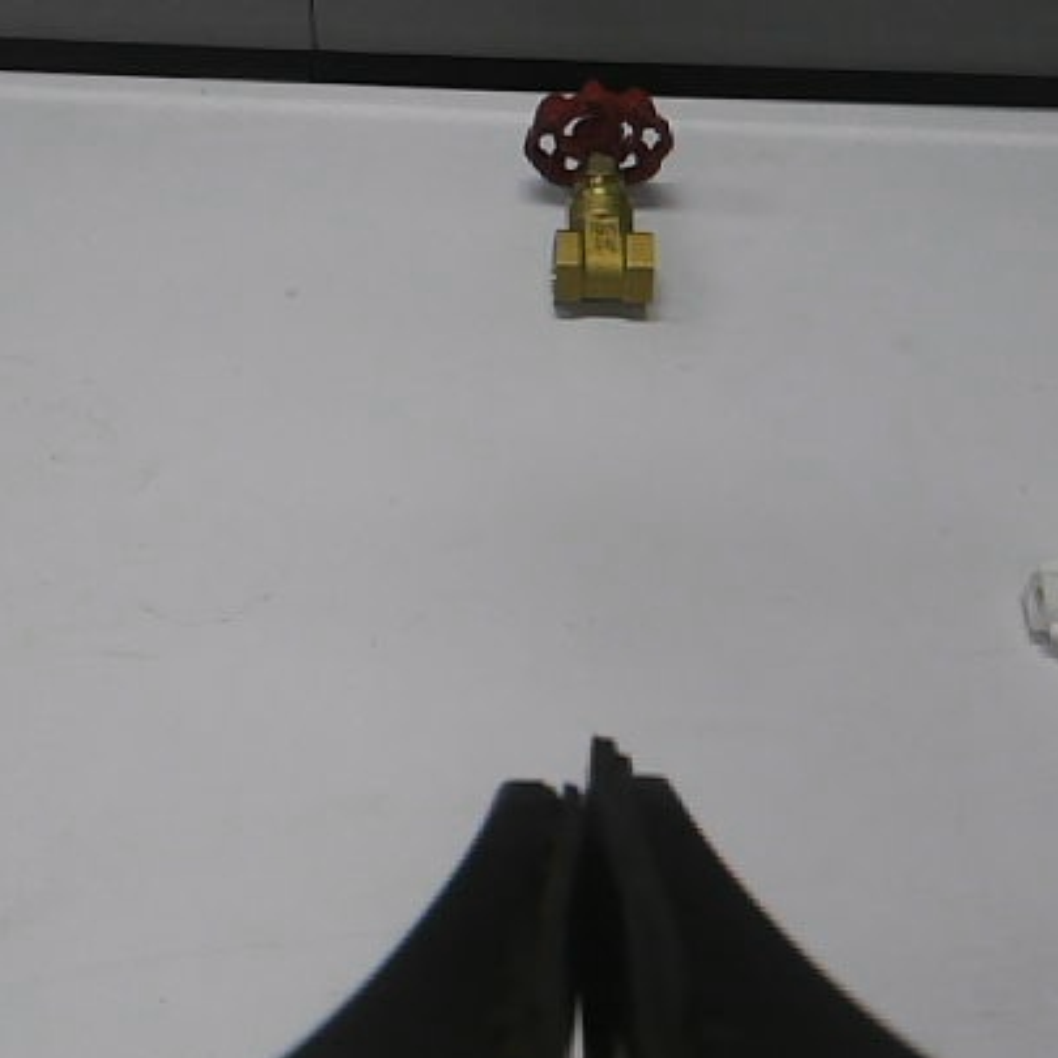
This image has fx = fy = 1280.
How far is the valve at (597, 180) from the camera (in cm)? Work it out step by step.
True size ~ 7.4 cm
Edge pixels: (593, 300), (601, 86)
Size in the image = sqrt((601 - 593)**2 + (300 - 86)**2) = 214 px
Distance = focal length * true size / size in the image = 1280 * 7.4 / 214 = 44.3 cm
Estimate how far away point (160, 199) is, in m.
0.466
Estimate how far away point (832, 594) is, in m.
0.385
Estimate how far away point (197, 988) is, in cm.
30.7
